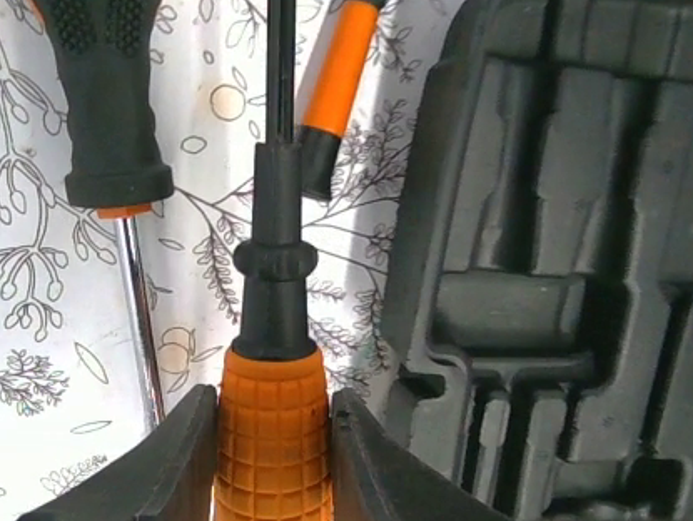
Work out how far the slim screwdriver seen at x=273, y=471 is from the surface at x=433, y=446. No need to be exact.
I get 0.05 metres.
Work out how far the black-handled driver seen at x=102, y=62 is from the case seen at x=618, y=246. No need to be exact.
I get 0.14 metres.
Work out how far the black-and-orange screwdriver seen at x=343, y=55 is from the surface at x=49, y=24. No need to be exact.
I get 0.07 metres.
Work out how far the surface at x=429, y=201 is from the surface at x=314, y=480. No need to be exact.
I get 0.07 metres.
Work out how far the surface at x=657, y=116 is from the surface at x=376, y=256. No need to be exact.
I get 0.08 metres.
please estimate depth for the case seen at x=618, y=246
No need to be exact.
It's roughly 0.18 metres from the lens.
